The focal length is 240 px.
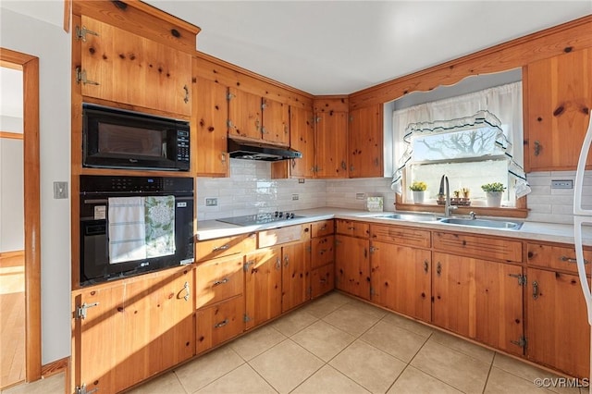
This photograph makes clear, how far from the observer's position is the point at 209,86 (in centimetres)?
219

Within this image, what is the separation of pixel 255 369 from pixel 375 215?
6.29 feet

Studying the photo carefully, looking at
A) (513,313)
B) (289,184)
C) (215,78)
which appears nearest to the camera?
(513,313)

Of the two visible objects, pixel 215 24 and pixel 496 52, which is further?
pixel 496 52

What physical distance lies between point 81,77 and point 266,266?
73.3 inches

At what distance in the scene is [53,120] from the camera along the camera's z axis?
179 centimetres

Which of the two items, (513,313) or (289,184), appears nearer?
(513,313)

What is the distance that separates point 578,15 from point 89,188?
3.39 m

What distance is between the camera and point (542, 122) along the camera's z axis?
1914mm

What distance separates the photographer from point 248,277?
7.00 feet

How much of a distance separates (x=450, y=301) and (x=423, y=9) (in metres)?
2.25

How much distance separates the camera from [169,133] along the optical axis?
1702 mm

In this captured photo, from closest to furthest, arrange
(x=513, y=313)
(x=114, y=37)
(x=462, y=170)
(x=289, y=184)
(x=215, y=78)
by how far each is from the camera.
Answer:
(x=114, y=37) → (x=513, y=313) → (x=215, y=78) → (x=462, y=170) → (x=289, y=184)

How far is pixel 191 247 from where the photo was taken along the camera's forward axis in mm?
1777

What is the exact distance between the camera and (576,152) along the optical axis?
1783 mm

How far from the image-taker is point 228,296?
6.54ft

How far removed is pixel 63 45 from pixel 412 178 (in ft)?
11.6

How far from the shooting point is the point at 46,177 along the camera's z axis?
1.78 metres

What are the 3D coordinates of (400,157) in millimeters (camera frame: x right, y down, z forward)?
(1301, -491, 3049)

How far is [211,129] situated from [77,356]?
1.79 meters

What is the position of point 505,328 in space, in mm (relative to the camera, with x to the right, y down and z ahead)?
(1590, 1001, 1852)

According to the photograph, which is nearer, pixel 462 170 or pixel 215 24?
pixel 215 24

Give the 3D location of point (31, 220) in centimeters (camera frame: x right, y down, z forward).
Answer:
(-185, 16, 171)
